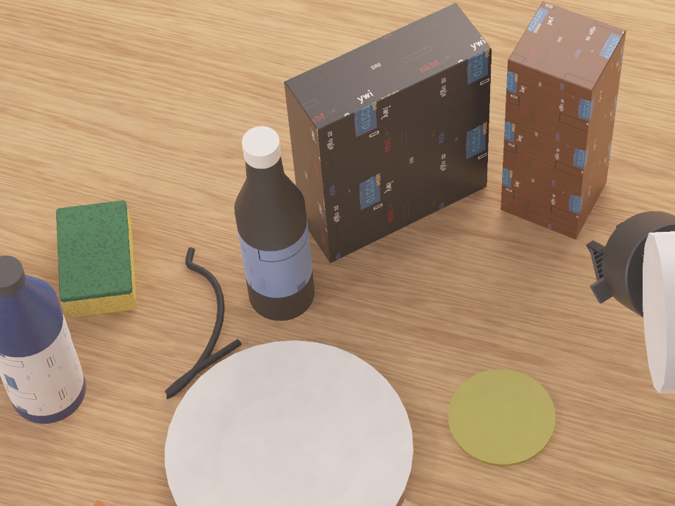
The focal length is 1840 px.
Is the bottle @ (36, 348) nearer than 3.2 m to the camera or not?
yes
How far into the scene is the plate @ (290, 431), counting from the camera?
1.58 m
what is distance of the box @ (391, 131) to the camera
1.57 m
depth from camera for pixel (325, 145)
1.53 m
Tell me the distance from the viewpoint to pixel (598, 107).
1.54 m
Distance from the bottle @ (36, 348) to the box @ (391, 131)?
0.35 m
